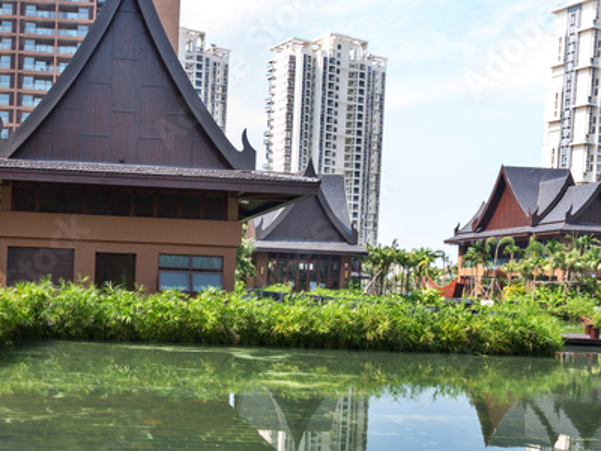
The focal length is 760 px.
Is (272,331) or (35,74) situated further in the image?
(35,74)

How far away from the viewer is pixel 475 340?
18.1m

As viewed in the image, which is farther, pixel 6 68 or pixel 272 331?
pixel 6 68

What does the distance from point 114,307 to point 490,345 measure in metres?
8.36

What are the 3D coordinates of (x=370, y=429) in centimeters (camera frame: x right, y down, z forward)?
(76, 233, 883)

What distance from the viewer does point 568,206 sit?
1471 inches

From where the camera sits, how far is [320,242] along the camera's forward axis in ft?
114

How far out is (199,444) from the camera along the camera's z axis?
7386 millimetres

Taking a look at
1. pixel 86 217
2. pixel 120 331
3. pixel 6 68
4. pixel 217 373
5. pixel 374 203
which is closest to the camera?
pixel 217 373

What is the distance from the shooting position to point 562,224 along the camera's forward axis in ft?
118

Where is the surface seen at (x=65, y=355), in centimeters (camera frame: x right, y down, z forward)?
(-426, 235, 1315)

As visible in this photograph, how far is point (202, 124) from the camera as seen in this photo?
20.8 metres

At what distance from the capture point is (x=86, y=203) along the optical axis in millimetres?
19311

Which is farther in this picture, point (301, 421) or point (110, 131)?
point (110, 131)

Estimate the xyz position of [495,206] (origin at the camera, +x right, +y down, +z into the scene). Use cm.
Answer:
(941, -78, 4161)

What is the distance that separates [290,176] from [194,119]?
321 cm

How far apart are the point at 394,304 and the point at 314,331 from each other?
92.5 inches

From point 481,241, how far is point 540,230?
14.1 ft

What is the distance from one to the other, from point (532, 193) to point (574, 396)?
92.0 ft

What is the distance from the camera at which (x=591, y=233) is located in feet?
118

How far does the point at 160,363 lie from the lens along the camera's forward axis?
42.9 ft

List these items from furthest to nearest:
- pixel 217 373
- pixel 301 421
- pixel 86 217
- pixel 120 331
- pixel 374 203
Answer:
pixel 374 203 → pixel 86 217 → pixel 120 331 → pixel 217 373 → pixel 301 421

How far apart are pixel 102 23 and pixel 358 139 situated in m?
54.0
